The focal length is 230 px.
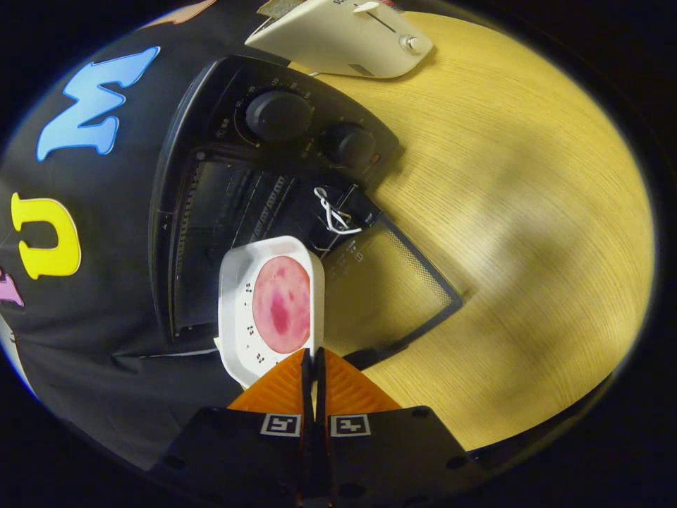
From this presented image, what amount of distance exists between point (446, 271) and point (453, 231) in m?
0.039

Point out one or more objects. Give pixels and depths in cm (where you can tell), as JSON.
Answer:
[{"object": "black toaster oven", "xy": [259, 183]}, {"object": "white square plastic plate", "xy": [237, 306], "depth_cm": 22.6}]

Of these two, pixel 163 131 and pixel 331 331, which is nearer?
pixel 331 331

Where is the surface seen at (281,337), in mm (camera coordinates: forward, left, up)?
(176, 47, -81)

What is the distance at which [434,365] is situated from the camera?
165 mm

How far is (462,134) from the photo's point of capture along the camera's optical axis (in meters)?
0.158

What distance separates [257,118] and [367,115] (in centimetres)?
9.0

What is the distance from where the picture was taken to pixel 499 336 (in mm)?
131

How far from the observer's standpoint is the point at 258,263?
0.685ft

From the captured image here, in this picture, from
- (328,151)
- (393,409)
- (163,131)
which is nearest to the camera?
(393,409)

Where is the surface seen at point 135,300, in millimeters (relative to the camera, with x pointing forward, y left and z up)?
(492, 652, -169)

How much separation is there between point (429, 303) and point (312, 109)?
0.176m

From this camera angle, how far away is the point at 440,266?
176 millimetres

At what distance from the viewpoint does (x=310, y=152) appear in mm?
146

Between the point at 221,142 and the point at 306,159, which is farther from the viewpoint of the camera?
the point at 306,159

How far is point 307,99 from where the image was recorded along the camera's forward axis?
0.109 meters

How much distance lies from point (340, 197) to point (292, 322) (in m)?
0.130

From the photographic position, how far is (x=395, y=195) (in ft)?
0.689
